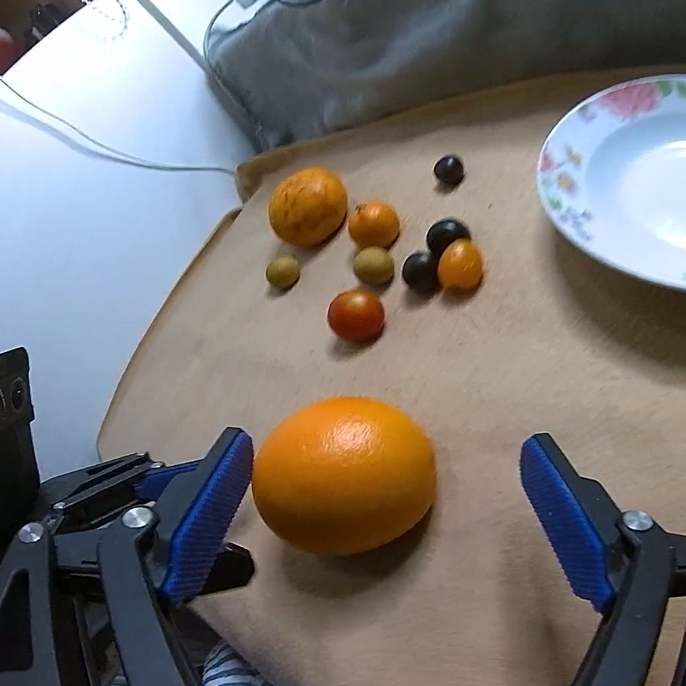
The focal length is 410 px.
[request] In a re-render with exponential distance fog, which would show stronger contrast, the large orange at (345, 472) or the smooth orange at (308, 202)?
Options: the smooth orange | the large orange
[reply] the large orange
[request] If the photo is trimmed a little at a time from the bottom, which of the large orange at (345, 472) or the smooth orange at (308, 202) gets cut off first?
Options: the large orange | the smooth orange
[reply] the large orange
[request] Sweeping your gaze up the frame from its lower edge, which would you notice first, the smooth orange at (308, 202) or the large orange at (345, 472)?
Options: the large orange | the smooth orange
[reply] the large orange
